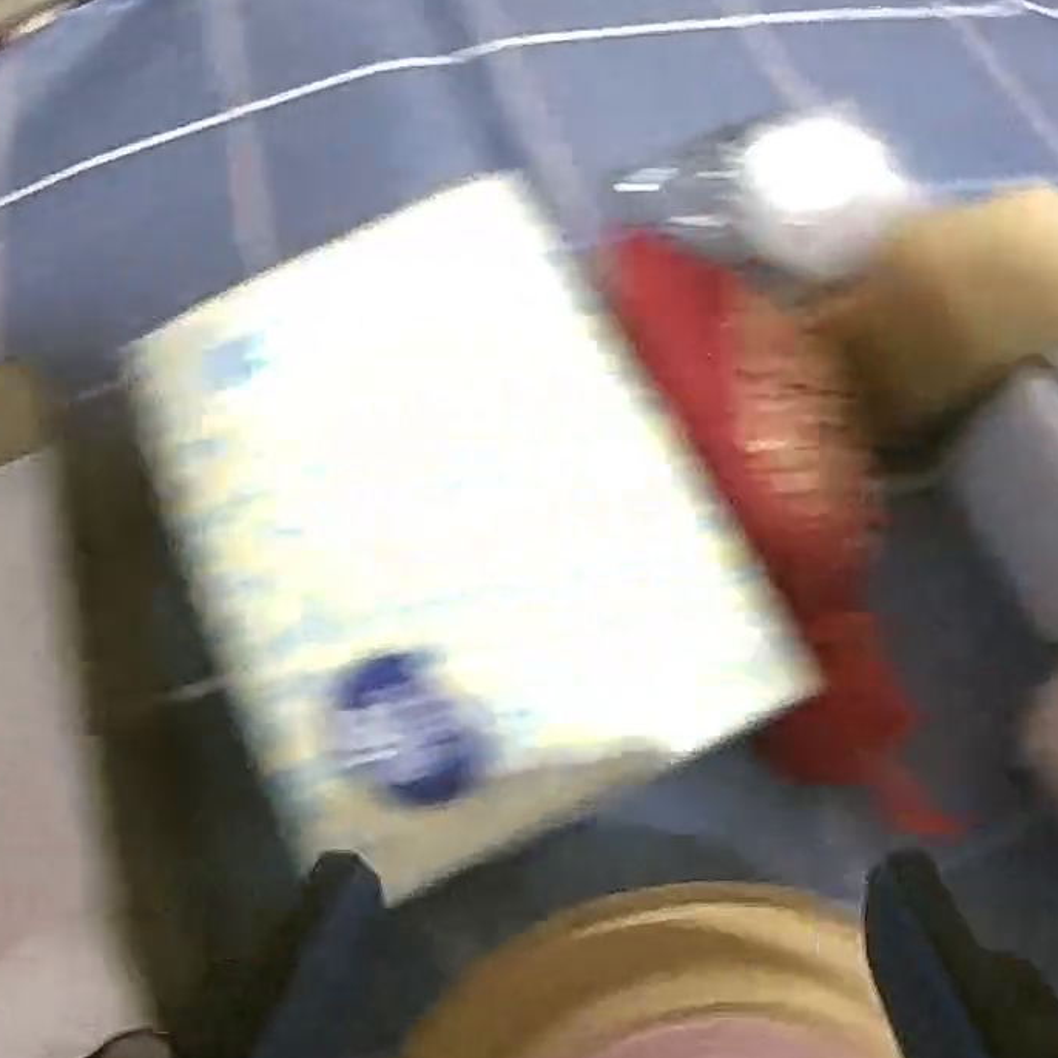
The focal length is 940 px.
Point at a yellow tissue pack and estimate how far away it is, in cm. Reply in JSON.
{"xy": [478, 596], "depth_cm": 16.2}
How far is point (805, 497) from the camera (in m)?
0.178
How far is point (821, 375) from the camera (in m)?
0.183
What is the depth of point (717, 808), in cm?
20.8
